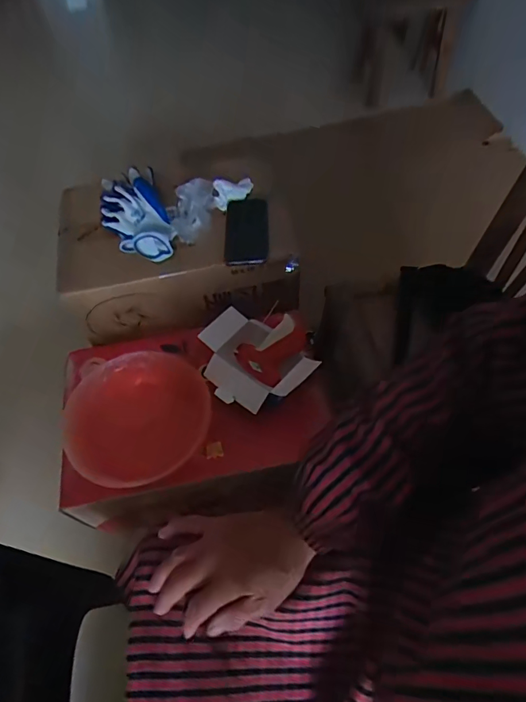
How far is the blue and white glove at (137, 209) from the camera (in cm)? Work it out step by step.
Edges: (150, 168), (151, 261)
Real size parallel to the image plane ≈ 16.9 cm
Apparent size = sqrt((151 - 150)^2 + (261 - 168)^2) = 93 px
Focal length ≈ 440 px
Distance = focal length * real size / apparent size = 440 * 16.9 / 93 = 80.0 cm
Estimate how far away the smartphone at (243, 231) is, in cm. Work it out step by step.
Edges: (247, 197), (247, 265)
Real size parallel to the image plane ≈ 13.6 cm
Apparent size = 265 - 197 = 68 px
Distance = focal length * real size / apparent size = 440 * 13.6 / 68 = 88.0 cm
